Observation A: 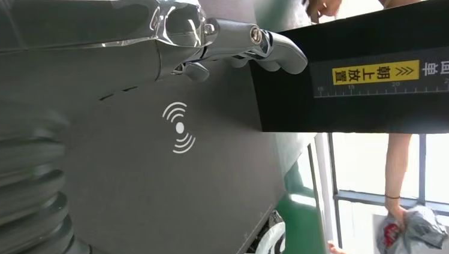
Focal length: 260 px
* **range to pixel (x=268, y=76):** 13.1 inches.
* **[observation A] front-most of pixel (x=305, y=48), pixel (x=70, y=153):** Pixel (x=70, y=153).
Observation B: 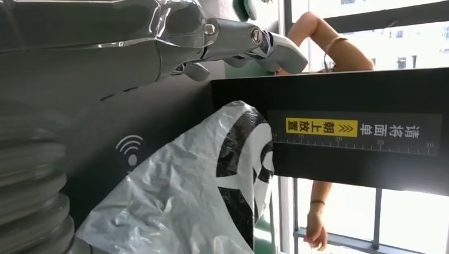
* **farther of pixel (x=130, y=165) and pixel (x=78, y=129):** Pixel (x=130, y=165).
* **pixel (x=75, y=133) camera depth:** 8.0 inches.
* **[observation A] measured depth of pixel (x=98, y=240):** 7.2 inches.
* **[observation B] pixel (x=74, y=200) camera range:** 8.2 inches.
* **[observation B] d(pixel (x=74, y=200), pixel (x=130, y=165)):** 2.3 inches.
